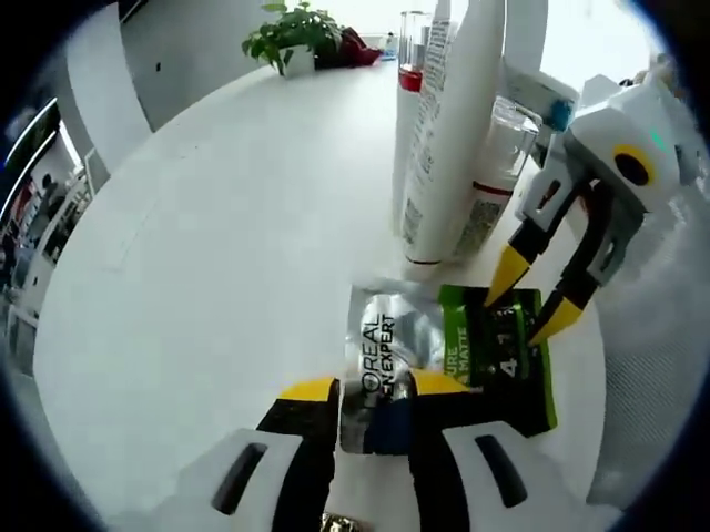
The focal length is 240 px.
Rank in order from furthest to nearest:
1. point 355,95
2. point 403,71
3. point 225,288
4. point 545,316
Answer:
point 355,95 > point 225,288 > point 545,316 > point 403,71

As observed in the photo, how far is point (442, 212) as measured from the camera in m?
0.10

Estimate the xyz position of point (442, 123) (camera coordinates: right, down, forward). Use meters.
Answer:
(0.029, -0.051, 0.069)

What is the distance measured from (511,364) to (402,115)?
0.18 metres

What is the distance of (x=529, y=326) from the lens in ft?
0.47

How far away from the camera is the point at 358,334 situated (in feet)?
0.50

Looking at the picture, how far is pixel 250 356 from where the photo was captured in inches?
5.70

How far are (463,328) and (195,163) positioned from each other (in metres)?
0.45

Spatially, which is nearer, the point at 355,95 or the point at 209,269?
the point at 209,269

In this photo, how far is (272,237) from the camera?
0.20 metres

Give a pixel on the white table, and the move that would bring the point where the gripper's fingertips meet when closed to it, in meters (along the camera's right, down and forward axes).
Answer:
(222, 221), offset (-0.144, -0.099, 0.094)

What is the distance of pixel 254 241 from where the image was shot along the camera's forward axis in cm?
20.0

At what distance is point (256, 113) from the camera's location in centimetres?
40.4

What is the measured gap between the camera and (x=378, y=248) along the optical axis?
0.623ft

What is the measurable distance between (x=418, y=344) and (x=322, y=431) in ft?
0.32

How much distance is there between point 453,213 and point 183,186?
366mm

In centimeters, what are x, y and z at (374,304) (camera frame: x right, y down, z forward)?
(1.0, 2.7, 16.4)

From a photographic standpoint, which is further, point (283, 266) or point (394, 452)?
point (283, 266)

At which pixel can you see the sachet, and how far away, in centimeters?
(445, 348), 14.0 centimeters
